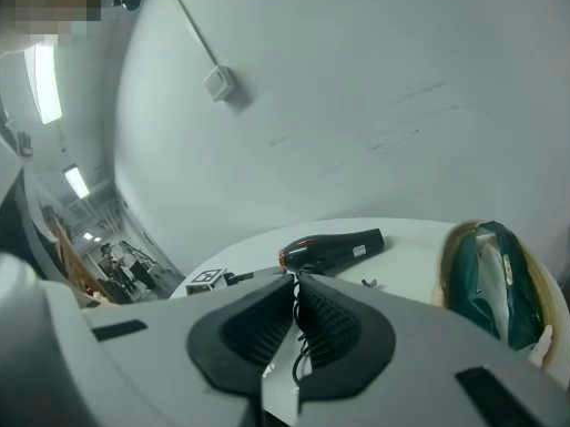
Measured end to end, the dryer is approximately 23.8 cm.
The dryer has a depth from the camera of 35.1 cm.
